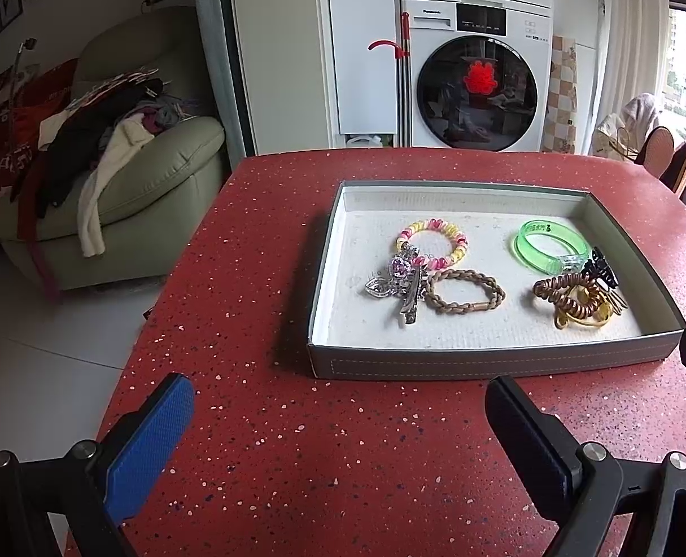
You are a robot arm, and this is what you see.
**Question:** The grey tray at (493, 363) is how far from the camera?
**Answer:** About 19.2 centimeters

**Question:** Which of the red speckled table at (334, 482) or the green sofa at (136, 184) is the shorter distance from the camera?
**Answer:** The red speckled table

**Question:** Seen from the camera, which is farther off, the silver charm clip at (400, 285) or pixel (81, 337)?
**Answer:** Pixel (81, 337)

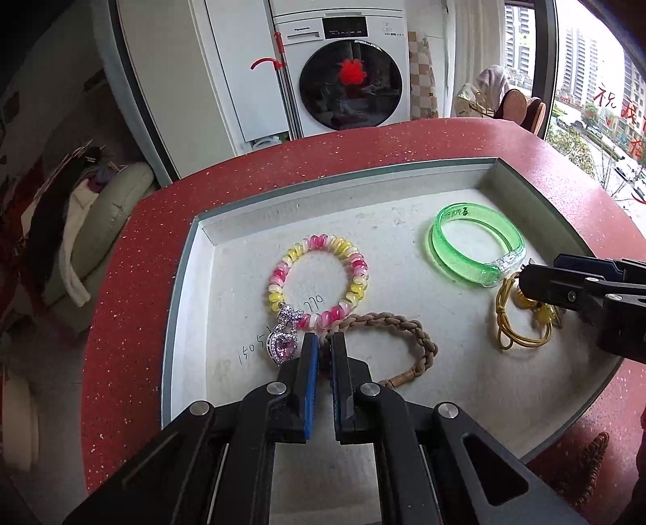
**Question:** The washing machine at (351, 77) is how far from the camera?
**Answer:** About 86.7 centimeters

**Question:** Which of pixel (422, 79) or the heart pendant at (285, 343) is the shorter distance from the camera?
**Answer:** The heart pendant at (285, 343)

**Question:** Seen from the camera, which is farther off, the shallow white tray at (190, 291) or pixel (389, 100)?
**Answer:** Pixel (389, 100)

